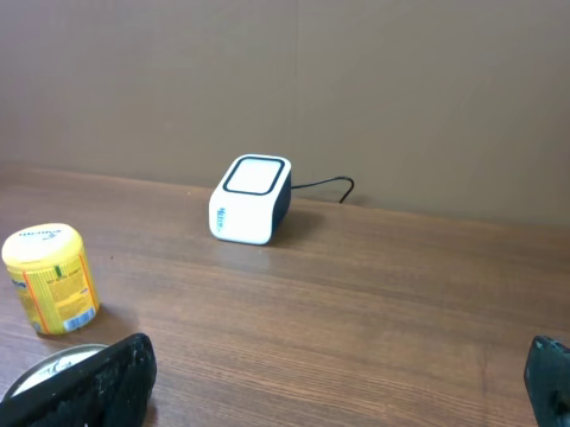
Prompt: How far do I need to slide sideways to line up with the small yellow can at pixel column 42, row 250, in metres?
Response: left: 0.257

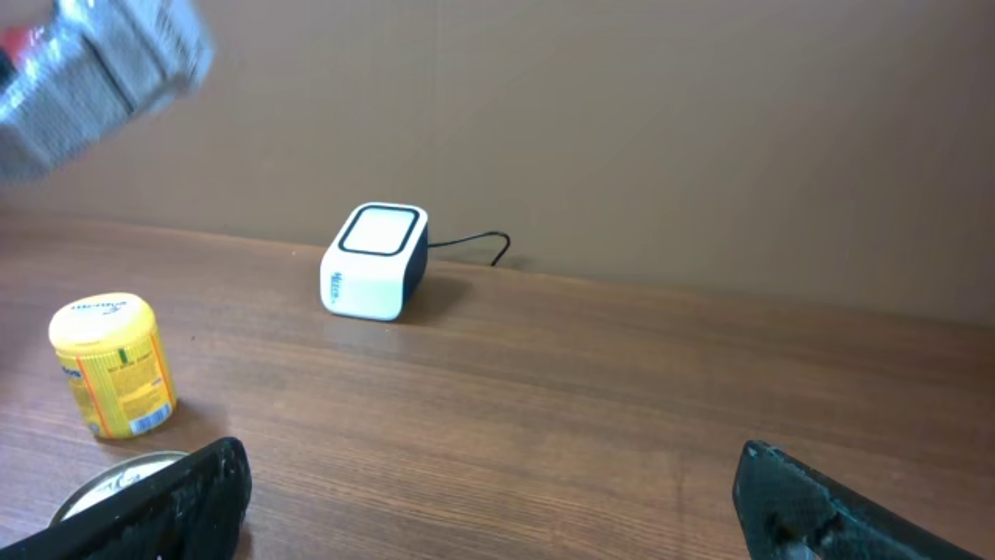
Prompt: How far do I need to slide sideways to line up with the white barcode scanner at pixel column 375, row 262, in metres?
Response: left: 0.120

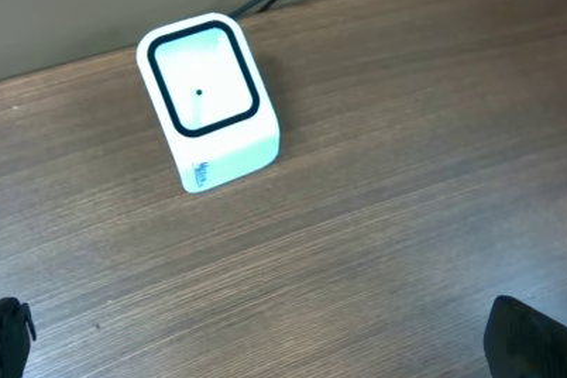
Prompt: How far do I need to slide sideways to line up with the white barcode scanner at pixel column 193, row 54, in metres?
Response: left: 0.052

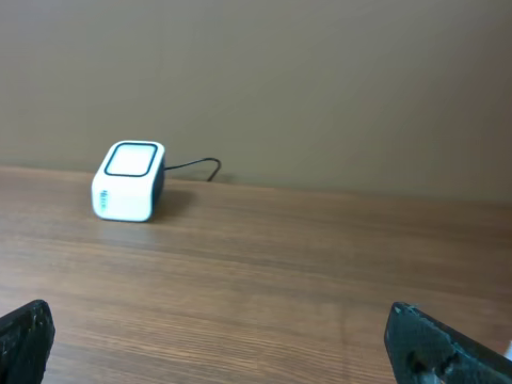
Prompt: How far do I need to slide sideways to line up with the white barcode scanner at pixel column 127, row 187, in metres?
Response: left: 0.135

